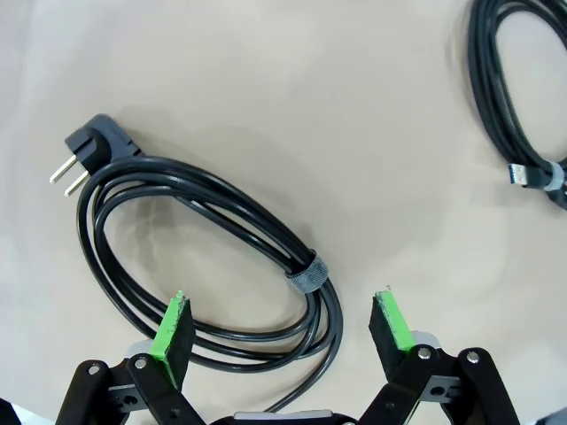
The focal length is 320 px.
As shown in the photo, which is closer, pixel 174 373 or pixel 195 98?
pixel 174 373

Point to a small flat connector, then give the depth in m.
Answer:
[523, 175], 0.151 m

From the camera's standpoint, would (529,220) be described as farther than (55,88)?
Yes

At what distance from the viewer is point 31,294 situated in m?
0.186

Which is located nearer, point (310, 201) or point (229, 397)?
point (310, 201)

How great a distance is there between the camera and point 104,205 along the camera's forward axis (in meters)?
0.146

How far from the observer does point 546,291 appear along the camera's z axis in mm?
192

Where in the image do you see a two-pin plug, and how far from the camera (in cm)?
(93, 150), 13.9 cm

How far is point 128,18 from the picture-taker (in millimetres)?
150

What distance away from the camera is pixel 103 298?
0.186 meters

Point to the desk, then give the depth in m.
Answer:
(292, 80), 0.161 m

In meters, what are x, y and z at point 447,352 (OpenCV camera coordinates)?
(0.121, 0.097, 0.200)

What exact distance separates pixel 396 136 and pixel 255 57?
3.48 inches

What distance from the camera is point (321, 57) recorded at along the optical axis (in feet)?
0.518

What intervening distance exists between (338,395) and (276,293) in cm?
9.5

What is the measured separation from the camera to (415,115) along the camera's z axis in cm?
16.5

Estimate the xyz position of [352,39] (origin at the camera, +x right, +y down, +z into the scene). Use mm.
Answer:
(39, -99, 156)

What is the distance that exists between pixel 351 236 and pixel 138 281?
13.1 centimetres

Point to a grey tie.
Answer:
[301, 274]

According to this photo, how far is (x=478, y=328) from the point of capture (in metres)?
0.195

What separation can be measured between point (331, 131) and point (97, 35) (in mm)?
155
